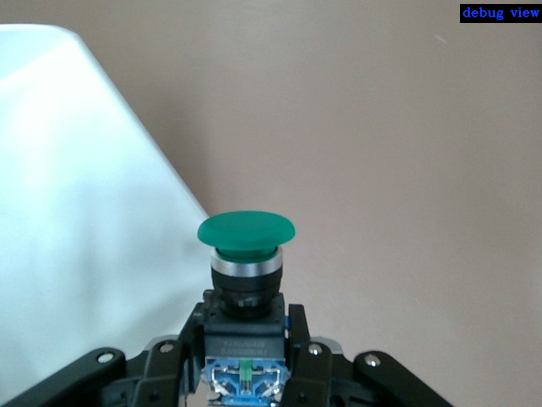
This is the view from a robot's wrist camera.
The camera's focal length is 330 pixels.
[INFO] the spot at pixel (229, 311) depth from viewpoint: 128 mm
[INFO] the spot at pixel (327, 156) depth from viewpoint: 375 mm
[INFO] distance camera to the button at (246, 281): 122 mm
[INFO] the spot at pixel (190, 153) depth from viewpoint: 359 mm
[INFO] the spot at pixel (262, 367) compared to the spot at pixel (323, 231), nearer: the spot at pixel (262, 367)
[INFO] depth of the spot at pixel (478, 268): 375 mm
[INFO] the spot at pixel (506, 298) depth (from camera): 373 mm
